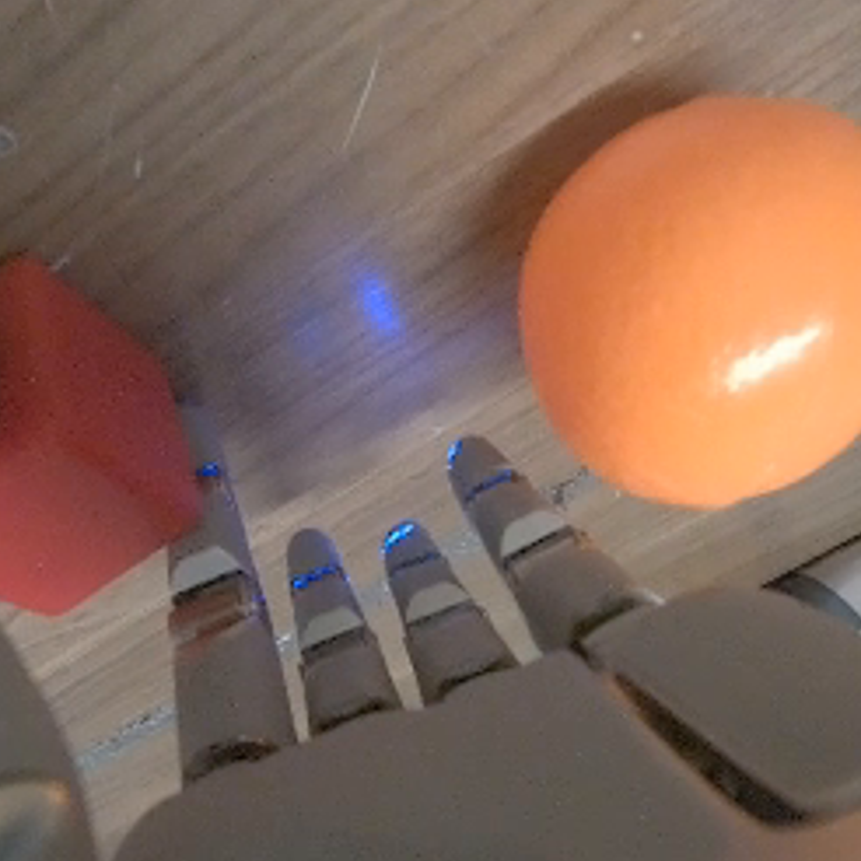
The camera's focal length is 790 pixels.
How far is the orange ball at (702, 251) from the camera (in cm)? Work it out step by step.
Real size: about 6.7 cm
Edge pixels: (638, 122), (812, 469)
Size in pixels = sqrt((812 - 638)^2 + (469 - 122)^2) = 388 px
Distance = focal length * real size / size in pixels = 790 * 6.7 / 388 = 13.6 cm
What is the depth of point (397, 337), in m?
0.191
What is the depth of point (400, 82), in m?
0.139
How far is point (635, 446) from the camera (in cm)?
14.6
